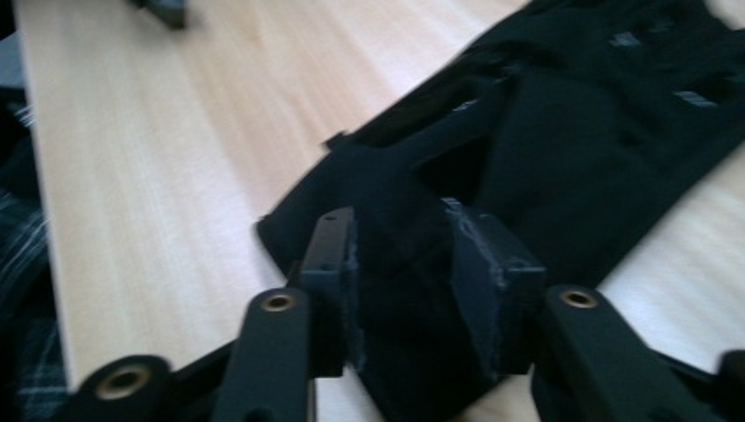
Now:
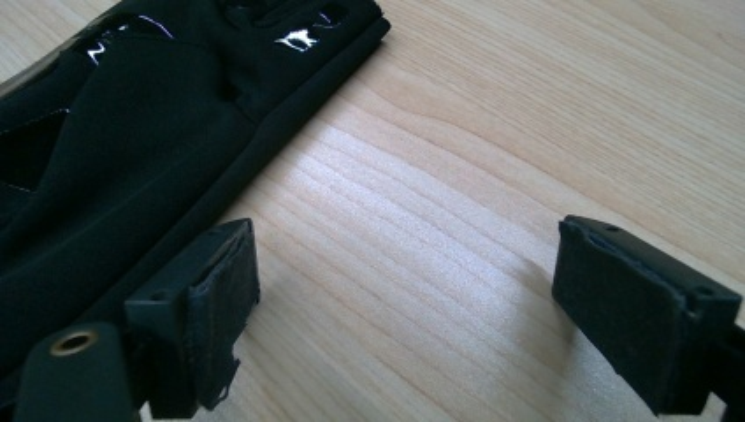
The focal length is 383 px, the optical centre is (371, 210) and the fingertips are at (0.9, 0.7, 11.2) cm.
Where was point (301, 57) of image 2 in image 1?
[704, 112]
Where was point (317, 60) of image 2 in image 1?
[721, 119]
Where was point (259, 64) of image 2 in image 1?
[662, 111]
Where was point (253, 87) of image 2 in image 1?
[655, 135]
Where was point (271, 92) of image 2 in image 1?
[679, 144]
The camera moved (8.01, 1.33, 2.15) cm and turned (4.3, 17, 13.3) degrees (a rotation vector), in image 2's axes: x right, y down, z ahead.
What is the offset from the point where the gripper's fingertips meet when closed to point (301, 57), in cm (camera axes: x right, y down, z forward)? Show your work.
Match in image 1: (704, 112)
Lens distortion: small
Without the rotation = (704, 112) rotated by (-4.3, -17, -13.3) degrees = (517, 107)
Parallax in x = 517 − 301 = 216 px
Pixels from centre = 517 − 371 = 146 px
Depth = (focal length × move right − pixels from centre × move ahead) / parallax = (383 × 8.01 − 146 × 2.15) / 216 = (3067.83 − 313.9) / 216 = 2753.93 / 216 = 12.7 cm
Right of the camera = (x − centre x) × depth / focal length = (301 − 371) × 12.7 / 383 = -2.3 cm
Down from the camera = (y − centre y) × depth / focal length = (57 − 210) × 12.7 / 383 = -5.1 cm
From the fingertips = (right, down, depth) − fingertips = (-2.3, -5.1, 12.7) − (0.9, 0.7, 11.2) = (-3.2, -5.8, 1.5) cm
If I closed now, would that point be between the fingertips? no
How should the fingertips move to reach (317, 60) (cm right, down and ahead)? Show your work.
Match in image 1: (721, 119)
Lens distortion: small
Without the rotation = (721, 119) rotated by (-4.3, -17, -13.3) degrees = (530, 111)
Parallax in x = 530 − 317 = 213 px
Pixels from centre = 530 − 371 = 159 px
Depth = (focal length × move right − pixels from centre × move ahead) / parallax = (383 × 8.01 − 159 × 2.15) / 213 = (3067.83 − 341.85) / 213 = 2725.98 / 213 = 12.8 cm
Right of the camera = (x − centre x) × depth / focal length = (317 − 371) × 12.8 / 383 = -1.8 cm
Down from the camera = (y − centre y) × depth / focal length = (60 − 210) × 12.8 / 383 = -5.0 cm
From the fingertips = (right, down, depth) − fingertips = (-1.8, -5.0, 12.8) − (0.9, 0.7, 11.2) = (-2.7, -5.7, 1.6) cm
If I closed now, would that point be between the fingertips? no
